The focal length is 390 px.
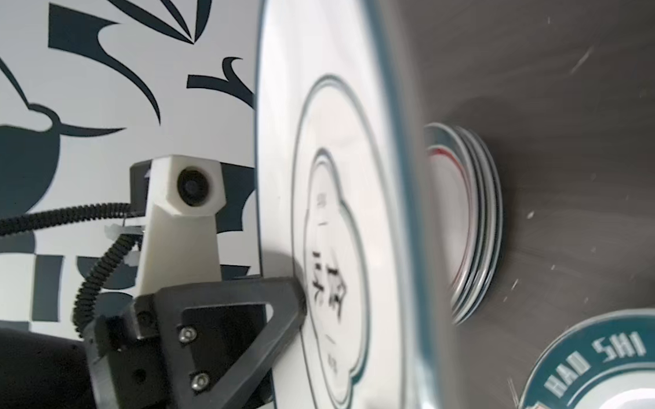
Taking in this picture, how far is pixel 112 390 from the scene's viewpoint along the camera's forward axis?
0.19 m

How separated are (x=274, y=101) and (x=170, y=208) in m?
0.09

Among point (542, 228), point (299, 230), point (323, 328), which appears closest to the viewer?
point (323, 328)

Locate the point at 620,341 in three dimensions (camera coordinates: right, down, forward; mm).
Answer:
(151, 67, 177)

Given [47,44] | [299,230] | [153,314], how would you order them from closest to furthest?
[299,230] → [153,314] → [47,44]

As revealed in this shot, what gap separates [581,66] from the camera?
0.27m

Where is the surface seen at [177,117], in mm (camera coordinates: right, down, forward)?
(-231, -128, 678)

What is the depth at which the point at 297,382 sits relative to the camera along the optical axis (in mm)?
173

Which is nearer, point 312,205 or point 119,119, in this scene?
point 312,205

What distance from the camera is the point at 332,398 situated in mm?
132

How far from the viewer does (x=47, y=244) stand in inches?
25.36

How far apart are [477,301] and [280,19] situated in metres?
0.27

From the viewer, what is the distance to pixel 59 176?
0.64 metres

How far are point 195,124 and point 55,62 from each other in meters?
0.19

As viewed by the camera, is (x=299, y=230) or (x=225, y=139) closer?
(x=299, y=230)

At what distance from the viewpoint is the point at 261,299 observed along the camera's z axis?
0.588 ft

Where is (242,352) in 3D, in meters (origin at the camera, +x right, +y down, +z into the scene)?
(-0.042, 0.071, 0.204)

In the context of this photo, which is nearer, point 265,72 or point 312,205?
point 312,205

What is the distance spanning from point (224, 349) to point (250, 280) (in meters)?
0.04

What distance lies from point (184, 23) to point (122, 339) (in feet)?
1.91

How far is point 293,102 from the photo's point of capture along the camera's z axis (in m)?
0.16

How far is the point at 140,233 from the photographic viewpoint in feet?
0.82

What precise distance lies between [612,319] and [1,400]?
311 mm
